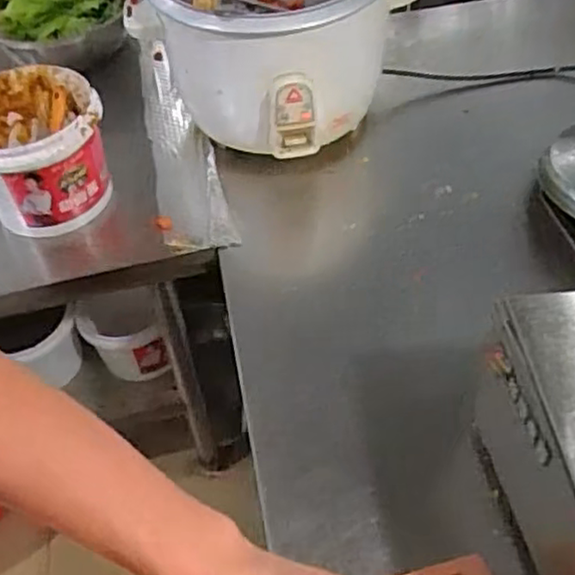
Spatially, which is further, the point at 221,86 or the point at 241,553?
the point at 221,86

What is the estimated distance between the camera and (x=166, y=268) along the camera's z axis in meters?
0.904

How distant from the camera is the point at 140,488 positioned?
424 millimetres

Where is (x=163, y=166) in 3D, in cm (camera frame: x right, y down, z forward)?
(-19.0, -18.5, 103.0)

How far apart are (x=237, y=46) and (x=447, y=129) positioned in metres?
0.340

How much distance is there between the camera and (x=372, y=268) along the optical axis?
2.908 ft

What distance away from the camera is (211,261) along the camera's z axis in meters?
0.900

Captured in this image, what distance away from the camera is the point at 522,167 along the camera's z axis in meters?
0.910

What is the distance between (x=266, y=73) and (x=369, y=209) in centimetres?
22.5

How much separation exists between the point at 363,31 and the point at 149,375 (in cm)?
74.2

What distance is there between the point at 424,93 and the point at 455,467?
1.957 ft

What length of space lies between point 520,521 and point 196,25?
0.650 metres

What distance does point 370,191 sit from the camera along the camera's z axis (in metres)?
0.934

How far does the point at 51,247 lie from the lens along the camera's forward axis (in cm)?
92.7

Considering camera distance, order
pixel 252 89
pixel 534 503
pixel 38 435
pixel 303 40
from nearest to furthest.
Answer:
1. pixel 38 435
2. pixel 534 503
3. pixel 303 40
4. pixel 252 89

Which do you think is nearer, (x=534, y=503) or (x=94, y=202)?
(x=534, y=503)

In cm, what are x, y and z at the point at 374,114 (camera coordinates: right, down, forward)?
(13.2, -26.4, 103.7)

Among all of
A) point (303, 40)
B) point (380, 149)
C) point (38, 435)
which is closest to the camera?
point (38, 435)

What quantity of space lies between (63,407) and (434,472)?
41.4cm

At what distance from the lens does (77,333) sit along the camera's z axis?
1235mm

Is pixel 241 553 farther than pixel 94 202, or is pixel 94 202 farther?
pixel 94 202

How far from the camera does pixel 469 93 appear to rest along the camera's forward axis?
103.7 cm

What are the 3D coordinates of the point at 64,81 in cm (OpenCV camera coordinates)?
(-30.3, -28.1, 90.8)
